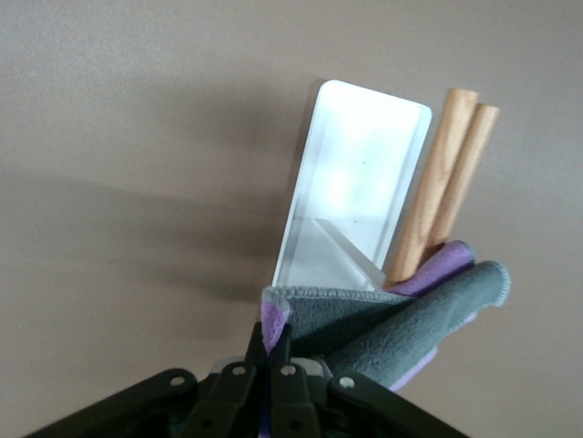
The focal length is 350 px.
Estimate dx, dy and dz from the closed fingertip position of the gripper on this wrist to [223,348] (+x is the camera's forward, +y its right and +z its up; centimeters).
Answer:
(18.4, -6.0, -6.2)

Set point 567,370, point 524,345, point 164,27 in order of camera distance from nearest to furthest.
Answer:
point 164,27, point 524,345, point 567,370

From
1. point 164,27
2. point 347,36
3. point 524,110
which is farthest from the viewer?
point 524,110

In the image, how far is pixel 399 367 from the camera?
0.530 ft

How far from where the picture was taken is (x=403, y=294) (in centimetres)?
20.6

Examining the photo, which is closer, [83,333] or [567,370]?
[83,333]

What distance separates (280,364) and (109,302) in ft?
0.780

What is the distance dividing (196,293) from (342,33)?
0.253 m

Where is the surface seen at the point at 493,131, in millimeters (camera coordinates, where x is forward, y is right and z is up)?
(344, 195, 89)

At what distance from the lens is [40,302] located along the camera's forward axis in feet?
0.943

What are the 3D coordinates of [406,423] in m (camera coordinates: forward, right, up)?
(0.092, 0.029, -0.052)

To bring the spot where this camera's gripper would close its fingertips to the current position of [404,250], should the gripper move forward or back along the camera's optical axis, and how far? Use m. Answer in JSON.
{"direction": "forward", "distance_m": 0.042}

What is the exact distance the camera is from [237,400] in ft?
0.318

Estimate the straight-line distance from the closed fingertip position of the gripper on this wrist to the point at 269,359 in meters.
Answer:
0.035

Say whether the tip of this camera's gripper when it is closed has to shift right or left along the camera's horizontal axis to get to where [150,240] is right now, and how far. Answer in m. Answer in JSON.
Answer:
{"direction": "left", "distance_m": 0.110}

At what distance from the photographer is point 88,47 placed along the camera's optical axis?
238mm

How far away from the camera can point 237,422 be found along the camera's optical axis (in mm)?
89

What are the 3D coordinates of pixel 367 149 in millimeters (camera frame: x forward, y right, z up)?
(312, 65, 65)

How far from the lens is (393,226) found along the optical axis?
0.344 m

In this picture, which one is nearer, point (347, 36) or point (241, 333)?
point (347, 36)

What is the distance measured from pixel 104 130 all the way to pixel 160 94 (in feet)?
0.162

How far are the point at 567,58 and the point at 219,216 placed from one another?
36.3 cm

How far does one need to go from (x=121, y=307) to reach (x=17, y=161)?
13.9 centimetres

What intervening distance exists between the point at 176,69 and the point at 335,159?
144mm

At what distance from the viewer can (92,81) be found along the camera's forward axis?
245mm

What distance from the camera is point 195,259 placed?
0.310 m

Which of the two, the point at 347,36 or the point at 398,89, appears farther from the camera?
the point at 398,89
